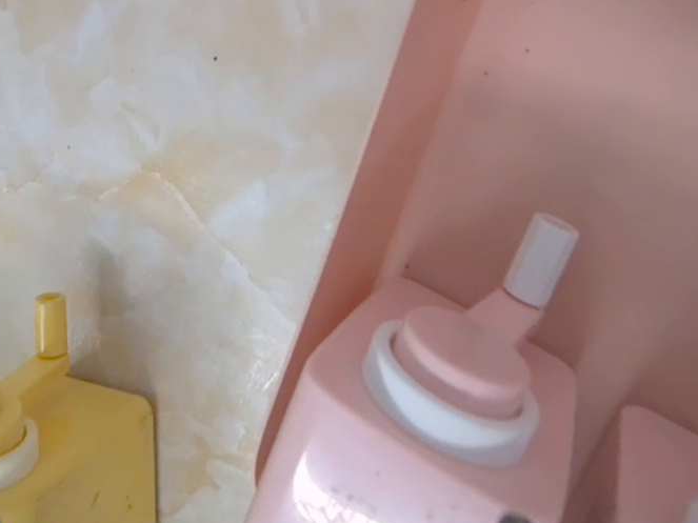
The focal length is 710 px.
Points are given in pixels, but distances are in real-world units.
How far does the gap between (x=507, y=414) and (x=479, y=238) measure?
0.222 feet

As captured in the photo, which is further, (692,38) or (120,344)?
(120,344)

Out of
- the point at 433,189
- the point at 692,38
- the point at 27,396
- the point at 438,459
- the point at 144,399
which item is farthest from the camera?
the point at 144,399

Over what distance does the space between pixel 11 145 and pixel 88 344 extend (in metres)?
0.077

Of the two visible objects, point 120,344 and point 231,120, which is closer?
point 231,120

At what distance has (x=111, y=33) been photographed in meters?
0.229

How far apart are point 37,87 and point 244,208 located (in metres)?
0.094

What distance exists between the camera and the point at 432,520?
139mm

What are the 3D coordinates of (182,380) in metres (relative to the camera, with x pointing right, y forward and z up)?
(-0.061, 0.252, -0.038)

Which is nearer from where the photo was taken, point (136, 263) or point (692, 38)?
point (692, 38)

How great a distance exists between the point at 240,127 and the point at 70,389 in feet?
0.358

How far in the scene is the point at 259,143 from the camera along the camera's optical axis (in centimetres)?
22.1

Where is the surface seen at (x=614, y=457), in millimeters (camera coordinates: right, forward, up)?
(58, 177, -40)

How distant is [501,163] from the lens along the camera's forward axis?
0.648 feet

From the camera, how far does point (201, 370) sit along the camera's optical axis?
24.8 cm

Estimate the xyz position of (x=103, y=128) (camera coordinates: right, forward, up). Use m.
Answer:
(-0.089, 0.239, 0.044)

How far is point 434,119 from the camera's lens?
199mm

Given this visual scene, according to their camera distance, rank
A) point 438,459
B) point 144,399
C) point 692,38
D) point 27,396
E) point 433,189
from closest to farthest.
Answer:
1. point 438,459
2. point 692,38
3. point 433,189
4. point 27,396
5. point 144,399

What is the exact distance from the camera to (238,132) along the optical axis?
0.729 feet

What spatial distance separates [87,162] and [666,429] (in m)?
0.192

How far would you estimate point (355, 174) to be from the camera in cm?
16.9

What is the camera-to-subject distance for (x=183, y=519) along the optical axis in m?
0.266
